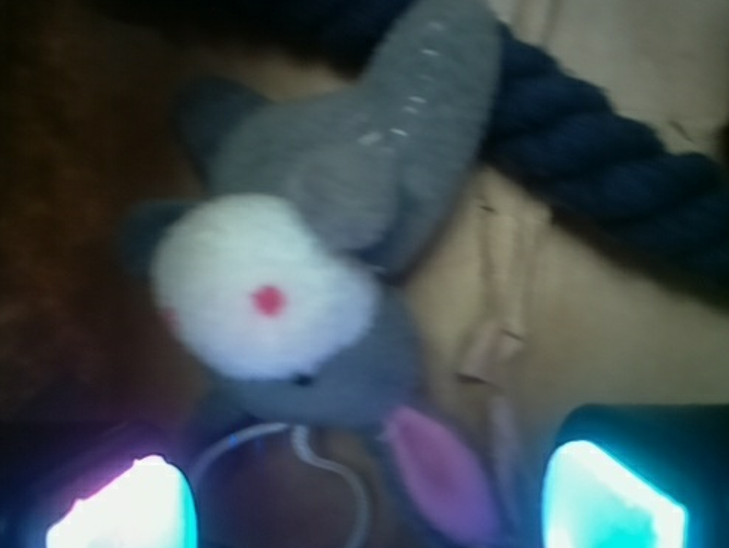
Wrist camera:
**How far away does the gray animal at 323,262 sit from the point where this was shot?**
0.080 metres

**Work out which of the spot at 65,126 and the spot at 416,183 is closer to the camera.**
the spot at 416,183

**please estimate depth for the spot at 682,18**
0.092 metres

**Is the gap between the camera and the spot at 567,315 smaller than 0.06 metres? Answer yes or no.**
no

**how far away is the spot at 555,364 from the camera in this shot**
0.098 metres

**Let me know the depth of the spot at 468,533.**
0.091 metres

